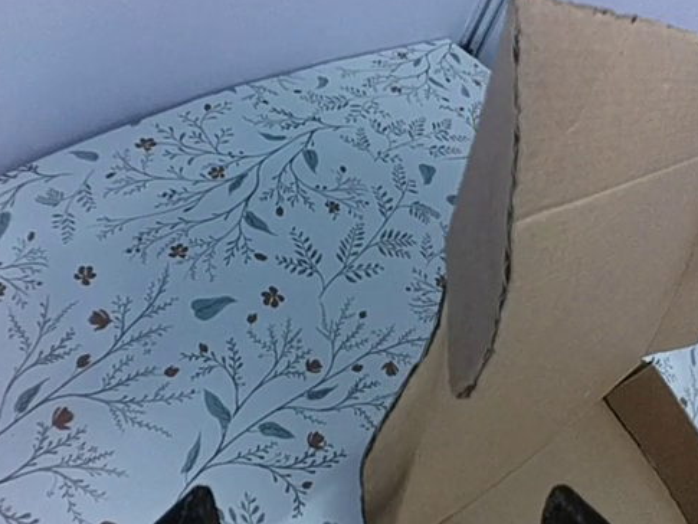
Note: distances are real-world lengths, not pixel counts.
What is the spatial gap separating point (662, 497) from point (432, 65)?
22.83 inches

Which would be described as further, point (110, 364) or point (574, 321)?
point (110, 364)

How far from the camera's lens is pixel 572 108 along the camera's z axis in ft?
0.36

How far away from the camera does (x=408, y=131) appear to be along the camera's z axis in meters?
0.52

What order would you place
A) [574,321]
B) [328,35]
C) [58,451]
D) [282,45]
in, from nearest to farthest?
[574,321] → [58,451] → [282,45] → [328,35]

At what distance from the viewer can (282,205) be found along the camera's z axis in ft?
1.36

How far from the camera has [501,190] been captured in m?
0.10

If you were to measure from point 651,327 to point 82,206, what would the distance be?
0.44 m

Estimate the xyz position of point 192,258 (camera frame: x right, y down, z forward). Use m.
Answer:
(-0.119, -0.003, 0.360)

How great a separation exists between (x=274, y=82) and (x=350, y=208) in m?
0.19

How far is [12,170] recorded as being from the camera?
0.37 metres

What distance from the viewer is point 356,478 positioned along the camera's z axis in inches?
11.59

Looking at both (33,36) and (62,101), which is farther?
(62,101)

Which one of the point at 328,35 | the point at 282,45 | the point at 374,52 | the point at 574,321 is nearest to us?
the point at 574,321

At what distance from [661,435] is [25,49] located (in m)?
0.59

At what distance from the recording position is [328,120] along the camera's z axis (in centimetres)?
49.6

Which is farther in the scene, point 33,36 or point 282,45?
point 282,45

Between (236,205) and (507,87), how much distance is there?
0.33 meters

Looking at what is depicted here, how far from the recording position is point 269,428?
0.30 m

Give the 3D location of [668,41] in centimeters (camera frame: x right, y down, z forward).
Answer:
(9.7, -6.9, 11.8)

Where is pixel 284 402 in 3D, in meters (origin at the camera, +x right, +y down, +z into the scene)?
(-0.043, 0.092, 0.314)

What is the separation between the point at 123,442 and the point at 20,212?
0.692 feet

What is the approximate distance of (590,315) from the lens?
0.649ft
